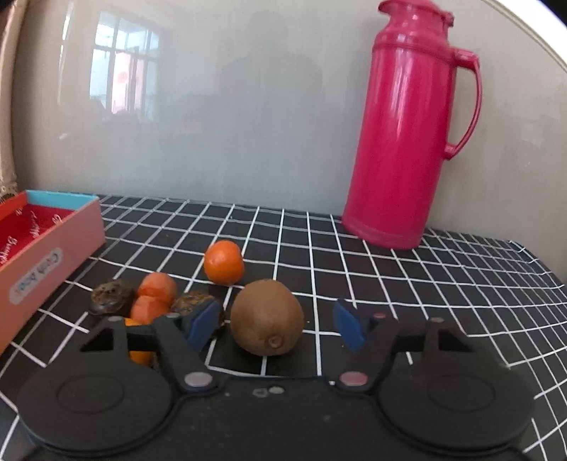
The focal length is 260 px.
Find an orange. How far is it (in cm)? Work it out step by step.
Pixel: (223, 258)
Opposite edges: (224, 240), (224, 284)
Size in the image = 284 − 240 = 44 px
Actual size ≈ 4.1 cm
Distance = focal length × actual size / size in the image = 260 × 4.1 / 44 = 24.2 cm
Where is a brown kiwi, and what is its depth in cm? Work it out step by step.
Pixel: (266, 316)
Opposite edges: (230, 317), (303, 317)
Size in the image = 303 − 230 = 73 px
Actual size ≈ 5.0 cm
Distance = focal length × actual size / size in the image = 260 × 5.0 / 73 = 17.8 cm
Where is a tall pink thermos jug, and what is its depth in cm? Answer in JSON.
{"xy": [404, 146], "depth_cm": 30.4}
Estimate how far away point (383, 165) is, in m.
0.328
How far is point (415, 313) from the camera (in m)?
0.236
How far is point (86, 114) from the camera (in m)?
0.389
